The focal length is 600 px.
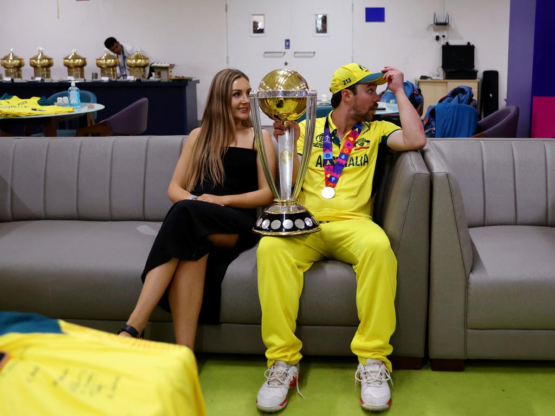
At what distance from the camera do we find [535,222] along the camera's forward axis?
267cm

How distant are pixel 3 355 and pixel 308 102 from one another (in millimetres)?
1515

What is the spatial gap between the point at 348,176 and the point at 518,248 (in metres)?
0.71

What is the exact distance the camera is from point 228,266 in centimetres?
224

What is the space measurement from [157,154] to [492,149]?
5.10 ft

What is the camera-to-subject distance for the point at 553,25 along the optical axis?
14.9ft

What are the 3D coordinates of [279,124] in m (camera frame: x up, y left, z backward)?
(0.31, -0.01, -2.23)

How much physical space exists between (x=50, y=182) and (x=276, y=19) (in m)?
6.84

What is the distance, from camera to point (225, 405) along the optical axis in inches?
80.0

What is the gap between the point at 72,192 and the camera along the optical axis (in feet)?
9.66

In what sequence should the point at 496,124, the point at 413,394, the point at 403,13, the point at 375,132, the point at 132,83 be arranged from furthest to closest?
the point at 403,13 → the point at 132,83 → the point at 496,124 → the point at 375,132 → the point at 413,394

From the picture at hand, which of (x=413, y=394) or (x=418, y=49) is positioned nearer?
(x=413, y=394)

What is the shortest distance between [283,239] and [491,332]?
82 centimetres

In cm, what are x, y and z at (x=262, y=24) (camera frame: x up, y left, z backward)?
(279, 23, -915)

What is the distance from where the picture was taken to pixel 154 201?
113 inches

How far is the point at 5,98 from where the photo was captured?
232 inches

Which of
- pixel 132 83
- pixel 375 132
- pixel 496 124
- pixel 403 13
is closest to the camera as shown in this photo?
pixel 375 132

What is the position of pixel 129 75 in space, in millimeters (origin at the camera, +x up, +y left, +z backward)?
(1711, 1900, -7766)

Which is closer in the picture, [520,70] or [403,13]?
[520,70]

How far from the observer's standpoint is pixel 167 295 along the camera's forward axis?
2186 millimetres

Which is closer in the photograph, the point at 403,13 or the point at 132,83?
the point at 132,83

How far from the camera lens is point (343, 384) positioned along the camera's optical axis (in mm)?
2150

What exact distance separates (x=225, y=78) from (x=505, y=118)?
106 inches
